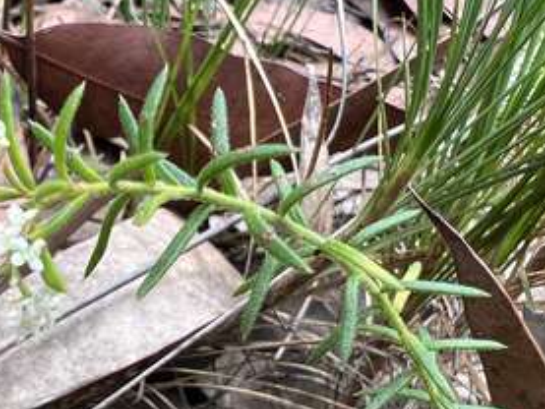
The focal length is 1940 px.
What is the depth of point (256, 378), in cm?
44.8
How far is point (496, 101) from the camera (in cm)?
38.8
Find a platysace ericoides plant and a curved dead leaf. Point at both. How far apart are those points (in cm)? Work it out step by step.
Platysace ericoides plant: pixel (209, 197), depth ≈ 35.5 cm
Curved dead leaf: pixel (144, 67), depth ≈ 46.8 cm
Difference across the image ≈ 3.6 cm
Depth difference = 46.8 - 35.5 = 11.3 cm
Distance = sqrt(difference across the image^2 + depth difference^2) = sqrt(3.6^2 + 11.3^2) = 11.9 cm
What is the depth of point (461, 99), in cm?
39.5
